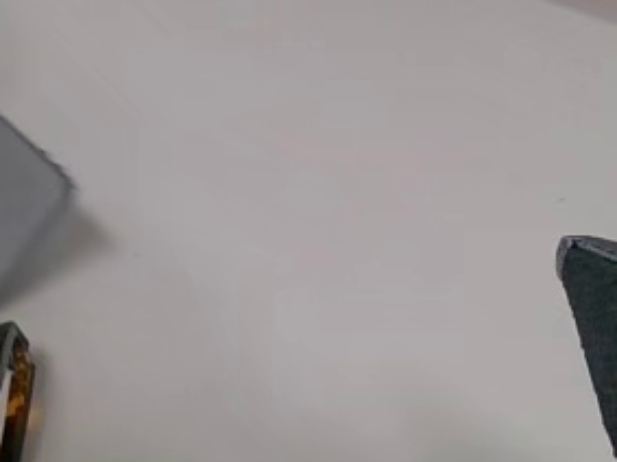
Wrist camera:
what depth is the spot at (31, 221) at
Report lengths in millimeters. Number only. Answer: 219
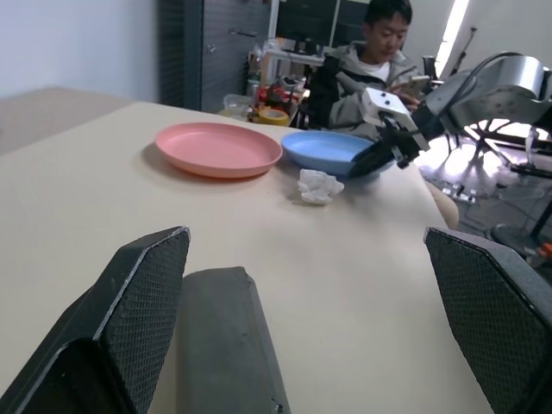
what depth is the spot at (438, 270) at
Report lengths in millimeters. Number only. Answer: 97
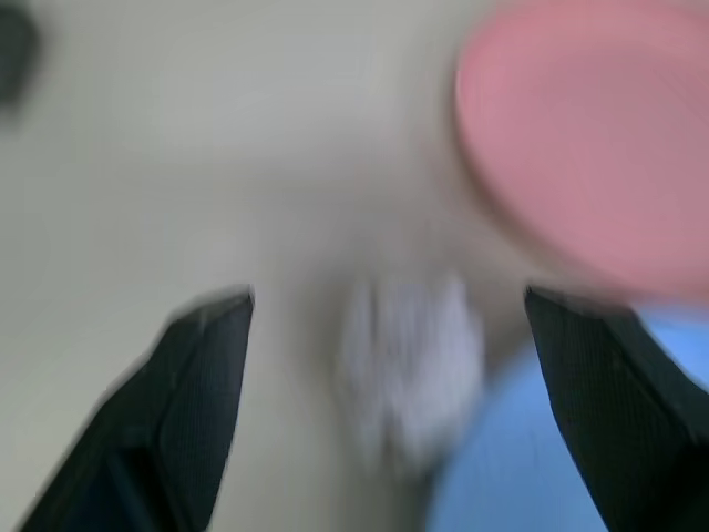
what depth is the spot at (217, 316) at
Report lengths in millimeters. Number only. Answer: 81
